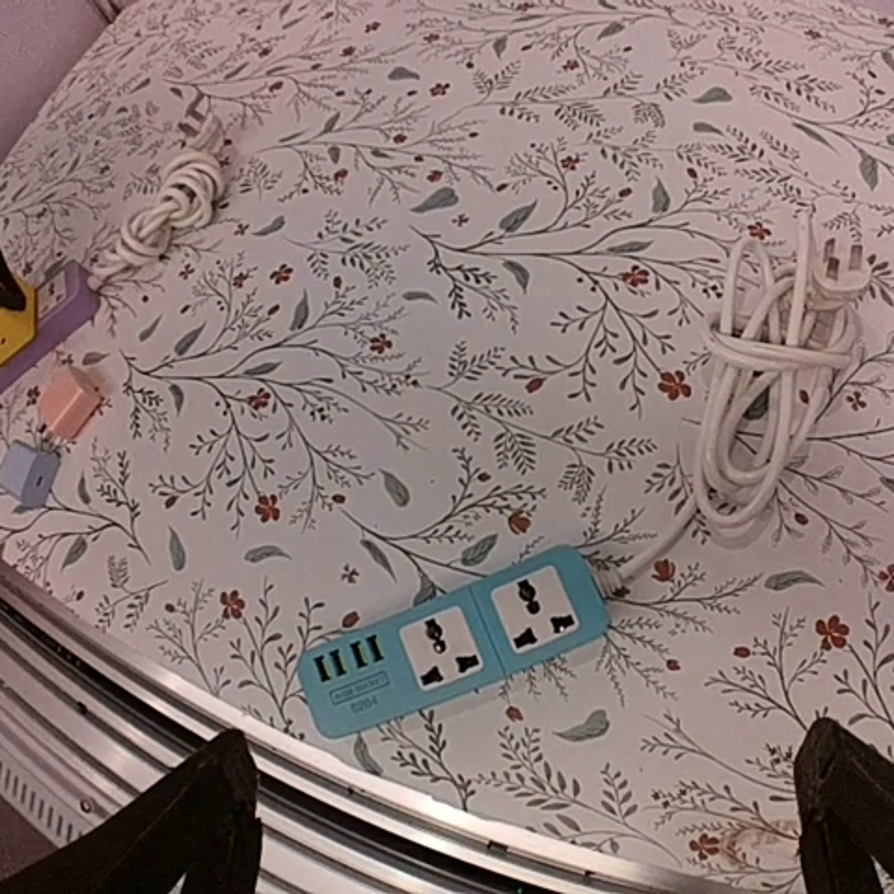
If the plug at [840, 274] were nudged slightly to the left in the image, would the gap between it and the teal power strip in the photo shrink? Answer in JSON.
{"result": "yes"}
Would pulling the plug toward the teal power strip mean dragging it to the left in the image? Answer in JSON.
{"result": "yes"}
